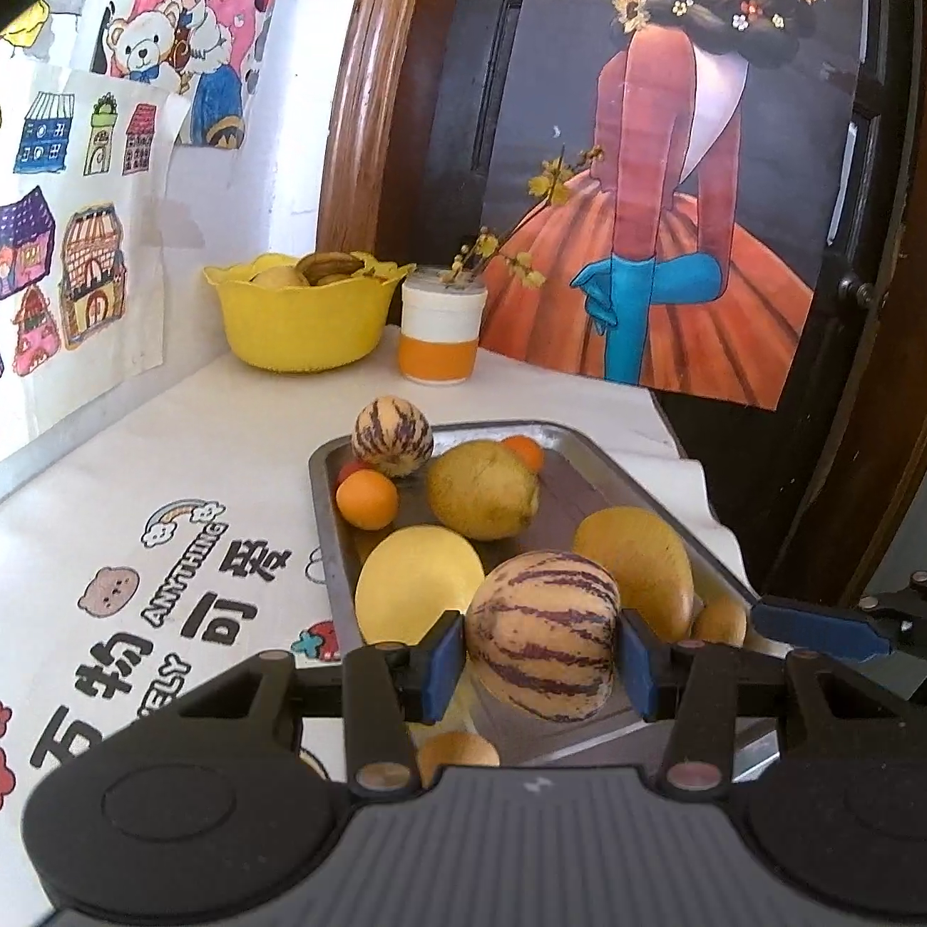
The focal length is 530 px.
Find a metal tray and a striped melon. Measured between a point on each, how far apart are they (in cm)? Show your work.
Metal tray: pixel (580, 480), depth ≈ 36.9 cm
Striped melon: pixel (540, 619), depth ≈ 13.8 cm
Difference in the image plane ≈ 5.1 cm
Depth difference = 36.9 - 13.8 = 23.1 cm
Distance = √(difference in the image plane² + depth difference²) = √(5.1² + 23.1²) = 23.7 cm
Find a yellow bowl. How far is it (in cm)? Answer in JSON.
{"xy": [291, 329], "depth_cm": 41.6}
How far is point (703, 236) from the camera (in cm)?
76.5
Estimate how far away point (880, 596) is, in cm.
16.1
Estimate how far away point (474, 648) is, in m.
0.146
